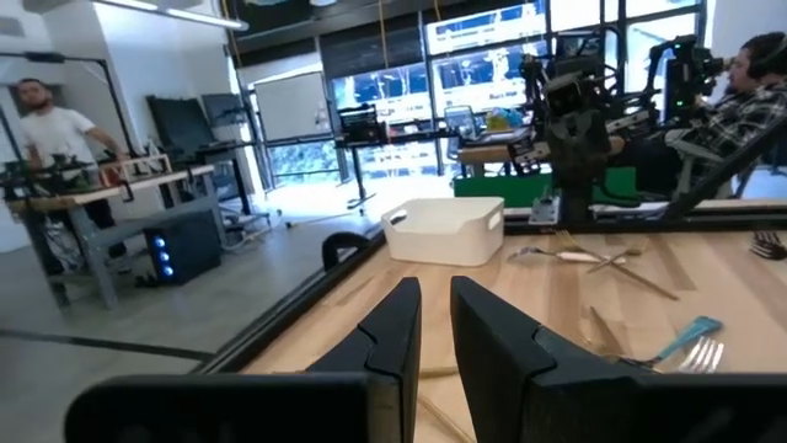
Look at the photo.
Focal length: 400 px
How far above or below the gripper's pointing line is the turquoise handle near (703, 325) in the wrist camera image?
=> The gripper's vertical error to the turquoise handle near (703, 325), expressed in its own frame, is 7.2 inches down.
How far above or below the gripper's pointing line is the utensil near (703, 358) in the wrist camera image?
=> The gripper's vertical error to the utensil near (703, 358), expressed in its own frame, is 7.2 inches down.
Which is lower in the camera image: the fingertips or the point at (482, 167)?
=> The fingertips are lower in the camera image.
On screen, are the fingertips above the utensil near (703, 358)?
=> Yes.
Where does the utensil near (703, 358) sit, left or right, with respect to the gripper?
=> The side of the gripper that the utensil near (703, 358) is on is the right.
